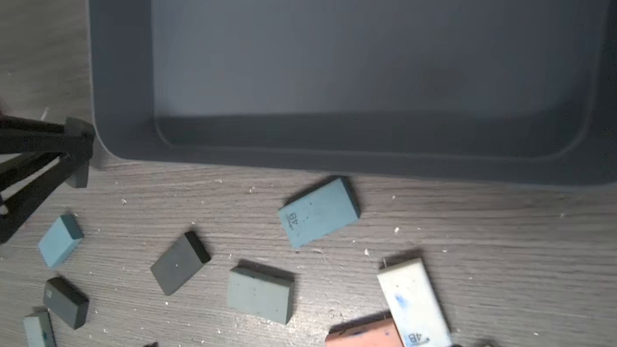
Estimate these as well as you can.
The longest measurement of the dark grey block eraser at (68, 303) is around 51mm.
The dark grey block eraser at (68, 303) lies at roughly 261mm from the camera.
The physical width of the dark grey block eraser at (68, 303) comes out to 30mm.
